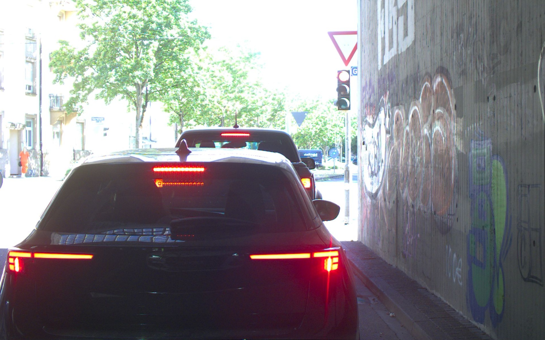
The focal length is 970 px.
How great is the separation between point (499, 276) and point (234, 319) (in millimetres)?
3600

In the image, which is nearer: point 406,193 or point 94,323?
point 94,323

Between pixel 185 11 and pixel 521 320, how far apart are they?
50133 millimetres

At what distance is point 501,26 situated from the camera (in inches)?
290

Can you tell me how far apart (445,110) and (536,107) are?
3083 mm

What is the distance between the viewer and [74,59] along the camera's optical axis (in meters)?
56.3

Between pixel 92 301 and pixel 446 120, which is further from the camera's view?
pixel 446 120

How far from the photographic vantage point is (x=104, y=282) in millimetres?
4304

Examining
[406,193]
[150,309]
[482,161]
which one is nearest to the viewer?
[150,309]

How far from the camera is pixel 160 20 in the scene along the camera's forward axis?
5524cm

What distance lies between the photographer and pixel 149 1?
2158 inches

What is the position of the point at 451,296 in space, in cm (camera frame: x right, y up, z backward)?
(172, -122, -924)

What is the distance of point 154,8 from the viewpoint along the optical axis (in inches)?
2170

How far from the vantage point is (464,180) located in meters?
8.59

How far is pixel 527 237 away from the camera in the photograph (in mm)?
6673

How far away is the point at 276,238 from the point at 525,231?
9.22 feet

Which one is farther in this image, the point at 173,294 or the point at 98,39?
the point at 98,39

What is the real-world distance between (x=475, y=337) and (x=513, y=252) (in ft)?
3.20

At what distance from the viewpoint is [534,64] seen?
6.44 m

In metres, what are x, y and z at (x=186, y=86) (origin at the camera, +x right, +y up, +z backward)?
(-5.32, 5.03, -61.48)

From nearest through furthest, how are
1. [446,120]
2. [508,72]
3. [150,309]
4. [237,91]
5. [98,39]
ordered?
1. [150,309]
2. [508,72]
3. [446,120]
4. [98,39]
5. [237,91]

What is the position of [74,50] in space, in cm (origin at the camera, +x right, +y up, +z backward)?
(-1133, 670, -5613)

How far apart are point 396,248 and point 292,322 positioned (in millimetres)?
8493
